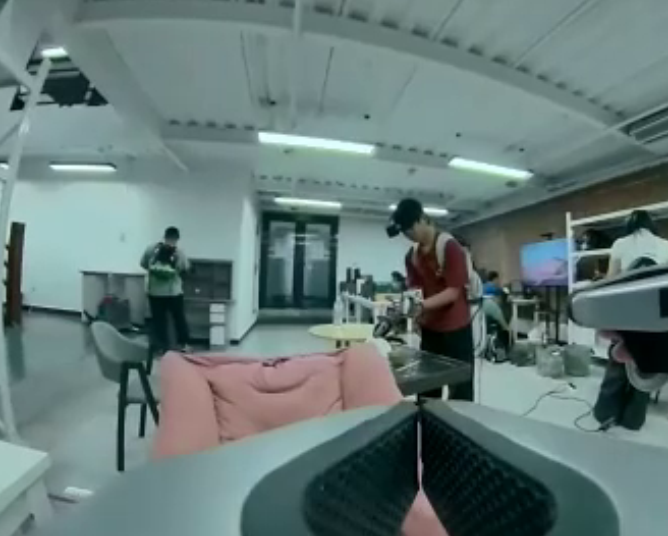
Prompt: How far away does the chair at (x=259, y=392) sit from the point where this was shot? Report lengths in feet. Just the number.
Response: 2.9

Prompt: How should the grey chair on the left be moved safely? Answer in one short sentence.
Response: Hold it firmly by its frame or backrest and lift it rather than dragging it.

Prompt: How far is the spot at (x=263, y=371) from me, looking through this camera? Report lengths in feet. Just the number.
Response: 3.0

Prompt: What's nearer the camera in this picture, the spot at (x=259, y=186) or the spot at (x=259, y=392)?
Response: spot at (x=259, y=392)

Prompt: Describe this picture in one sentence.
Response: A gripper's dark textured fingers face a soft pink padded object in a bright, open workspace, where a person in a dark red shirt and a headset stands at a table and other people are in the background.

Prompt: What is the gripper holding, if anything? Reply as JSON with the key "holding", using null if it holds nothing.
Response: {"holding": null}

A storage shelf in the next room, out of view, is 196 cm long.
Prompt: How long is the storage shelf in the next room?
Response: 196 cm

